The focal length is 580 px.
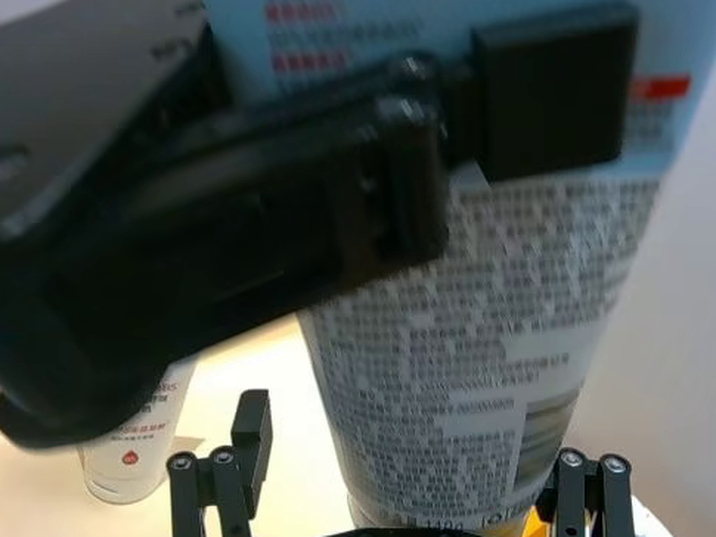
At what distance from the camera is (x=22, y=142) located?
6.3cm

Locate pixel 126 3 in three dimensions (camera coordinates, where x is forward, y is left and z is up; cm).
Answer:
(10.0, 3.9, 4.5)

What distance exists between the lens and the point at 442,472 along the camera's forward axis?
106 mm

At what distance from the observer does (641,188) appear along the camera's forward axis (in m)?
0.07

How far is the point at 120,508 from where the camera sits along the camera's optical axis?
34.6 centimetres

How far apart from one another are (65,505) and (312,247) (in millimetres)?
355

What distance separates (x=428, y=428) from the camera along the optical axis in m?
0.10

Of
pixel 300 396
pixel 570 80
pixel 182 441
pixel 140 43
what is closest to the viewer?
pixel 570 80

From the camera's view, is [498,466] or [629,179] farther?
[498,466]

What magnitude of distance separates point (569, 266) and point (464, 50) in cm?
3.1

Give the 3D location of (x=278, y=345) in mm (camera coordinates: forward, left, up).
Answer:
(495, 68, -67)

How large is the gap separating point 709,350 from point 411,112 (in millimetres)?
333

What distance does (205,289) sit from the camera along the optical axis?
63 mm

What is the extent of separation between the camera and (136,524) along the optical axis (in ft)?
1.12

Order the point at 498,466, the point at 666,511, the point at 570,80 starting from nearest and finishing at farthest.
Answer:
1. the point at 570,80
2. the point at 498,466
3. the point at 666,511

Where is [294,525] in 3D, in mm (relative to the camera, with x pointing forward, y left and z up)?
(370, 41, -168)

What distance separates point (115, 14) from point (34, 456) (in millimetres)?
350

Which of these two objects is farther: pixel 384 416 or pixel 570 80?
pixel 384 416

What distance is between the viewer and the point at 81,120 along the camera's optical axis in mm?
65

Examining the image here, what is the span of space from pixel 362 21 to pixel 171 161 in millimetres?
27

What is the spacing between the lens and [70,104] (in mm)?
69

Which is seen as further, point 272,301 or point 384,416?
point 384,416

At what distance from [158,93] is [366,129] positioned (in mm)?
26
